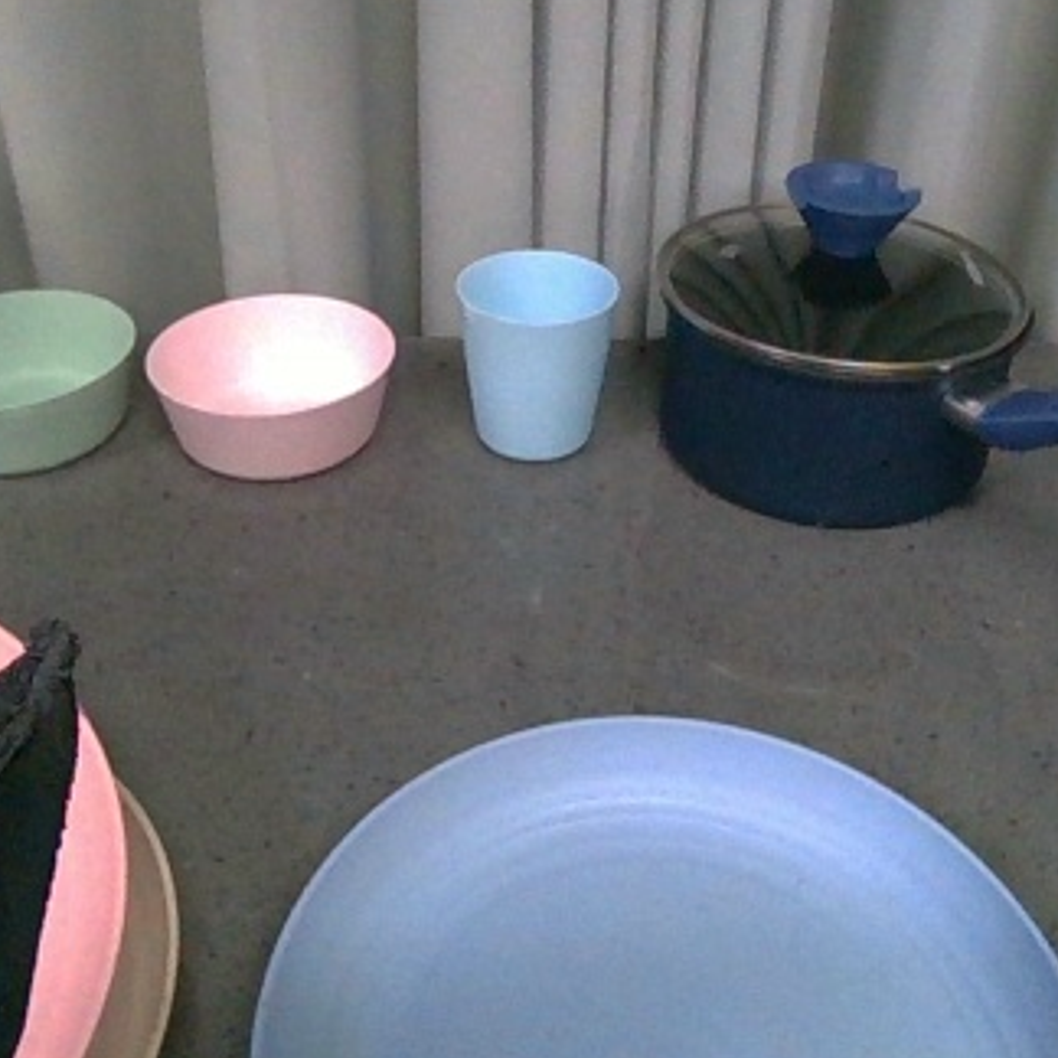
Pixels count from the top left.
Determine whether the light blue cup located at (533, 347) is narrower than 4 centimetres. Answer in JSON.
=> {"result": false}
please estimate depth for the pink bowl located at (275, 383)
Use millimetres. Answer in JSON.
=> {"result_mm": 656}
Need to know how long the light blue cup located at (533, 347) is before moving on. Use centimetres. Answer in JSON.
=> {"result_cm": 10.4}
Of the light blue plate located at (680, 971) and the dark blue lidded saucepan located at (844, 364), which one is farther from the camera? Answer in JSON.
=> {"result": "dark blue lidded saucepan"}
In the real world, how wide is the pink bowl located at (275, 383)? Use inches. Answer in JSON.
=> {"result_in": 4.4}
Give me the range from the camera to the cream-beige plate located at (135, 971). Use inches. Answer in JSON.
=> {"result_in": 13.8}
